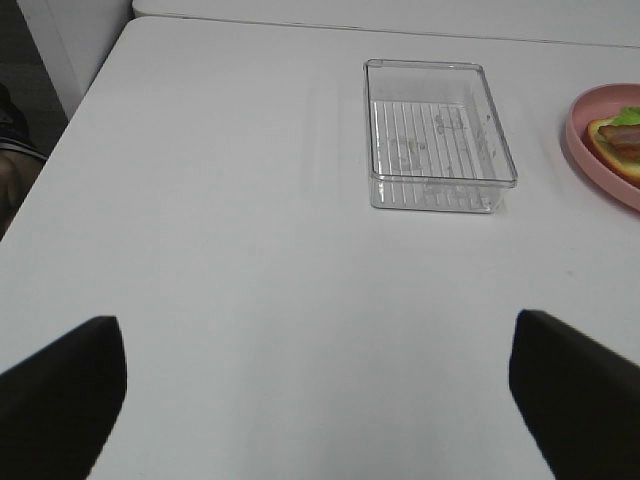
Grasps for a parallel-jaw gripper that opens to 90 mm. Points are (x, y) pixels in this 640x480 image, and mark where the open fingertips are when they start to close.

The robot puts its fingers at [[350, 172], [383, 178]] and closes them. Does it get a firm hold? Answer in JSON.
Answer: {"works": false, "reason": "off_balance"}

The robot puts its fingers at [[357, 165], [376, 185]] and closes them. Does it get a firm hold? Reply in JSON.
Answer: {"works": false, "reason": "finger_hits_object"}

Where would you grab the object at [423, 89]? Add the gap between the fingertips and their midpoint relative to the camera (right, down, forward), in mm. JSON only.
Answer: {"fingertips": [[350, 133], [381, 131]], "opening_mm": 34, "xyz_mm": [51, -92, 531]}

